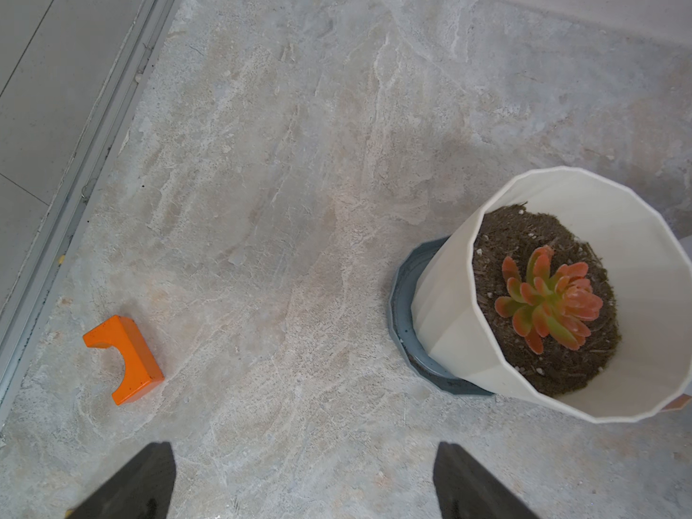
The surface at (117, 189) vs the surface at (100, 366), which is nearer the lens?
Looking at the surface at (117, 189) and the surface at (100, 366), the camera sits closer to the surface at (100, 366).

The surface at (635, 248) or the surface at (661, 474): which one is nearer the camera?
In this photo, of the surface at (635, 248) and the surface at (661, 474), the one closer to the camera is the surface at (635, 248).

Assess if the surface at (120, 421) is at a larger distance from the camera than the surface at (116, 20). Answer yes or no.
No

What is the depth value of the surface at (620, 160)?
From where the picture was taken, the surface at (620, 160) is about 40.4 cm away.

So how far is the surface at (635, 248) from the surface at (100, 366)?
The vector from the surface at (635, 248) to the surface at (100, 366) has a length of 40.4 cm.

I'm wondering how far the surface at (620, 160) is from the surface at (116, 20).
The Euclidean distance from the surface at (116, 20) to the surface at (620, 160) measures 58.7 cm.

